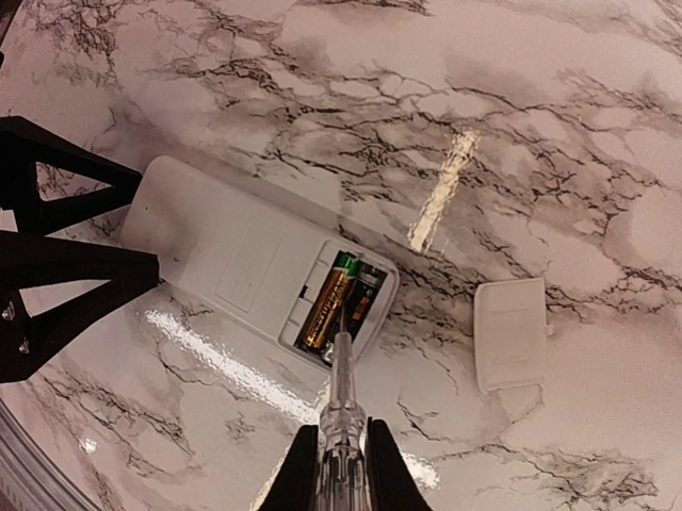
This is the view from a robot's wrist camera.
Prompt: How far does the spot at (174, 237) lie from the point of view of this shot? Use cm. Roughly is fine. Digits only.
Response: 16

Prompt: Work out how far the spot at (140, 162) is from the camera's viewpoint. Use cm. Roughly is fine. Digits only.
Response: 18

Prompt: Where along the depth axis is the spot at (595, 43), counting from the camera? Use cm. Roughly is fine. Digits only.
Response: 14

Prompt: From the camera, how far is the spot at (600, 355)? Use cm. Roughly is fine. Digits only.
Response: 14

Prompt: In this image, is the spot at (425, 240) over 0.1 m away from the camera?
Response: yes

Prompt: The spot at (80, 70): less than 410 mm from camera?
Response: yes

